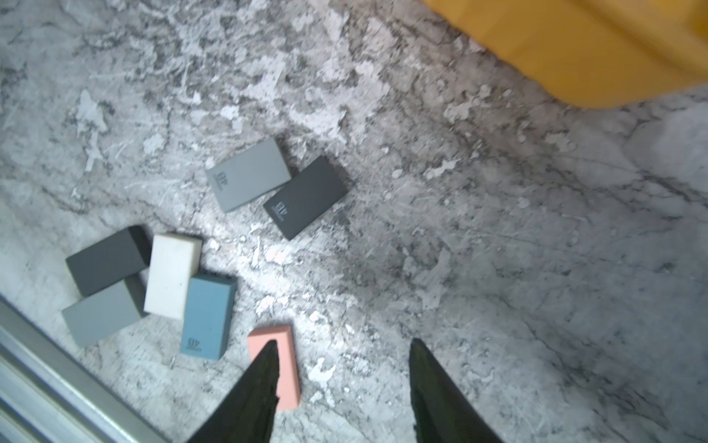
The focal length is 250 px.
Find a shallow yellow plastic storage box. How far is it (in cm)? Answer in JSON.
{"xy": [608, 52], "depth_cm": 9.3}
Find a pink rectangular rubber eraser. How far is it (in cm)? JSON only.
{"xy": [288, 379], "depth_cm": 14.8}
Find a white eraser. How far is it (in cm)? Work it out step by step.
Position in the image: (175, 250)
Edges: (166, 316), (178, 235)
Span in pixels = sqrt((178 - 166)**2 + (316 - 235)**2) = 82 px
Actual span ~ 4.7 cm
Depth = focal length * actual span / span in pixels = 250 * 4.7 / 82 = 14.3 cm
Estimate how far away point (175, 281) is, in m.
0.15
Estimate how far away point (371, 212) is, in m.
0.15
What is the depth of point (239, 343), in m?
0.16
